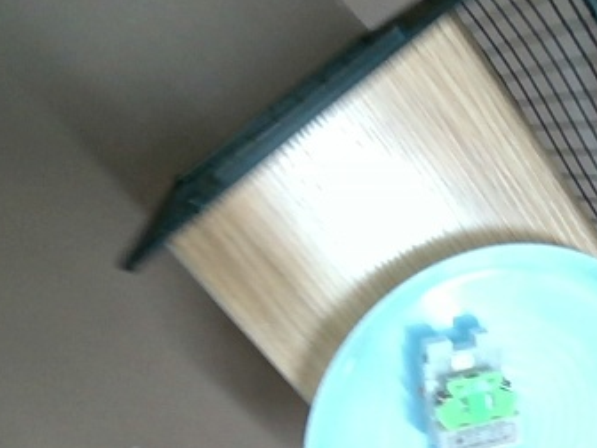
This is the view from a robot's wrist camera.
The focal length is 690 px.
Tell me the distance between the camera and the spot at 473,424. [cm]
About 27.9 centimeters.
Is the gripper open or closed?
Can't tell; no gripper jaws are clearly visible
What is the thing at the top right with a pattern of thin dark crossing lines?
It looks like a dark wire mesh or grid.
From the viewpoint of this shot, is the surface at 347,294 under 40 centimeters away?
Yes.
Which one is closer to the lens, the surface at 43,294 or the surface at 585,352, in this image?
The nearer one is the surface at 585,352.
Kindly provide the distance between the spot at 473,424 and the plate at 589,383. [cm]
About 7.5 centimeters.
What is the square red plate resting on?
The plate is not square or red; it is round and light blue-green, and it rests on a light wood-grain surface.
